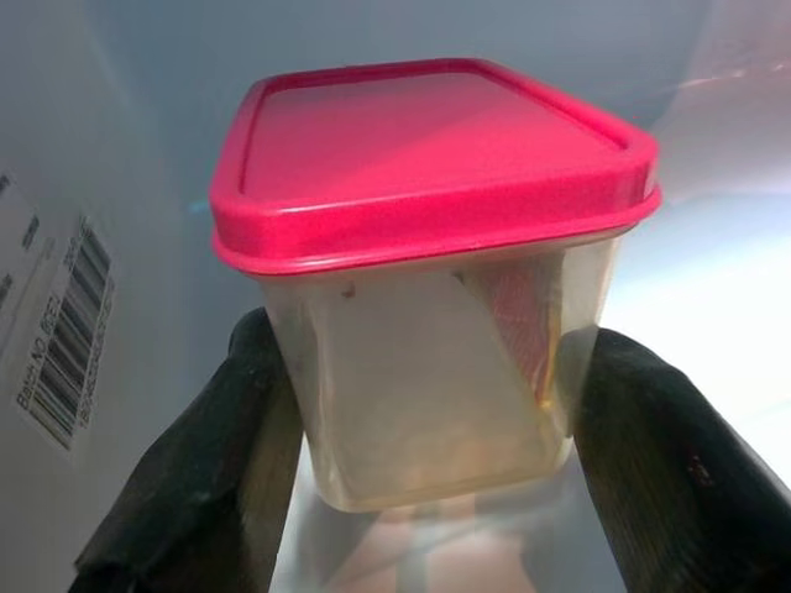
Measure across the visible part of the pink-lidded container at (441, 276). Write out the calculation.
Real span ≈ 10.2 cm
Endpoints: (423, 62), (461, 492)
Apparent span = √((461 - 423)² + (492 - 62)²) = 432 px
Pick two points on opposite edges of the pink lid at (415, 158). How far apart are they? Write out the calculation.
Real span ≈ 6.1 cm
Endpoints: (211, 184), (639, 130)
Apparent span = √((639 - 211)² + (184 - 130)²) = 431 px
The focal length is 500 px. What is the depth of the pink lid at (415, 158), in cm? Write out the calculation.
Distance = focal length × real span / apparent span = 500 × 6.1 / 431 = 7.1 cm
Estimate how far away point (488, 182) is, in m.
0.061
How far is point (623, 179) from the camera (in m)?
0.064
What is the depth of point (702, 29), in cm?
23.5
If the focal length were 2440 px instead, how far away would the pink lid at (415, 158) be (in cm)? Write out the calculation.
Distance = focal length × real span / apparent span = 2440 × 6.1 / 431 = 34.5 cm
